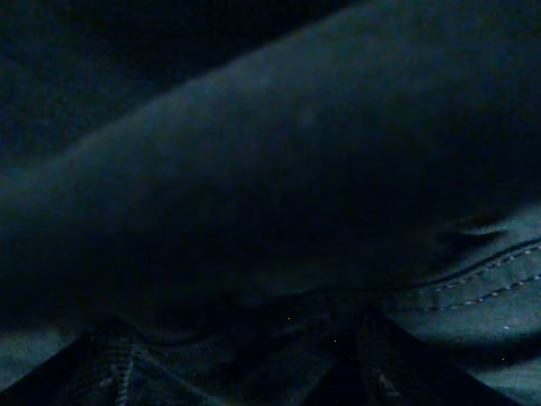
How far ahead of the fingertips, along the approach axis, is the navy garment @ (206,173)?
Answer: ~3.4 centimetres
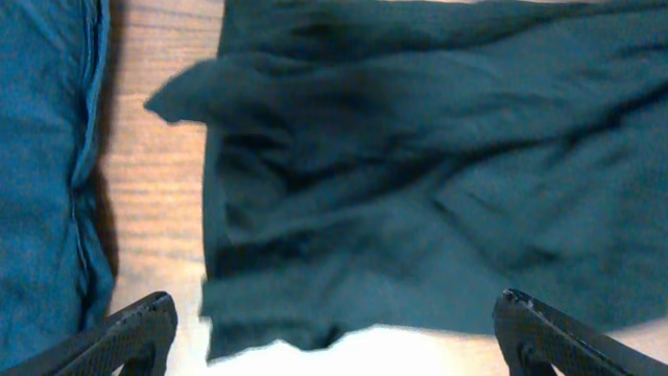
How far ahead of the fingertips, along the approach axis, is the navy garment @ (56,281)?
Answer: ~8.8 centimetres
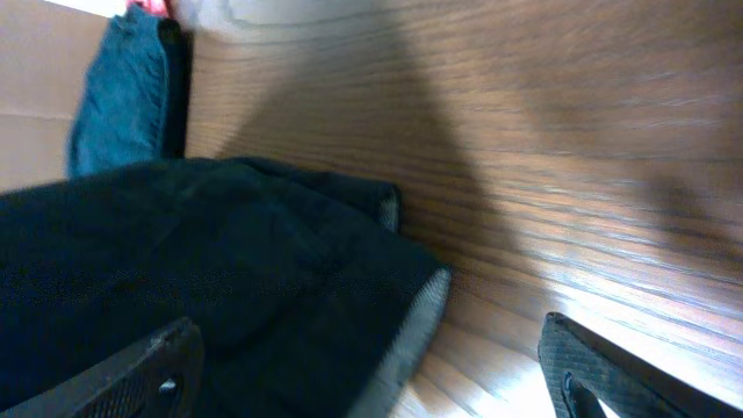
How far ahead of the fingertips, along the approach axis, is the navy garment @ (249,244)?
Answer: ~8.3 centimetres
